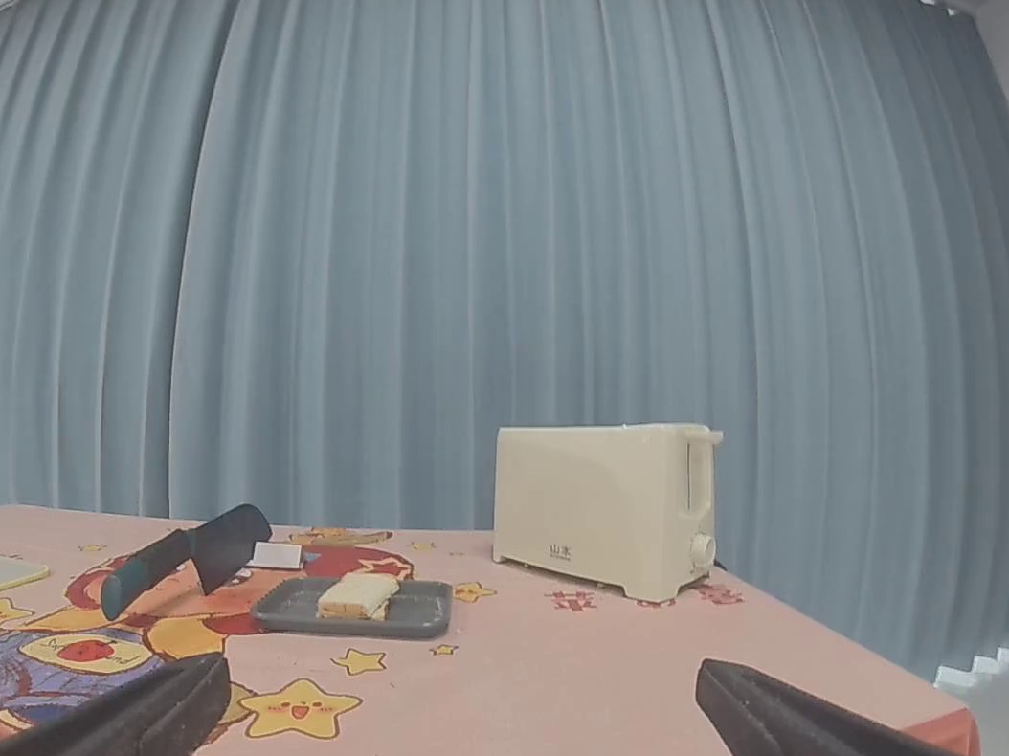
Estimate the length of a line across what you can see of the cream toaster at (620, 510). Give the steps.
Real size ≈ 23.9 cm
Edge pixels: (494, 505), (714, 514)
Size in the image = √((714 - 494)² + (514 - 505)²) = 220 px
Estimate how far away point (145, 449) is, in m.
1.241
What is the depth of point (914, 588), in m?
1.220
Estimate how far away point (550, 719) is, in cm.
24.7
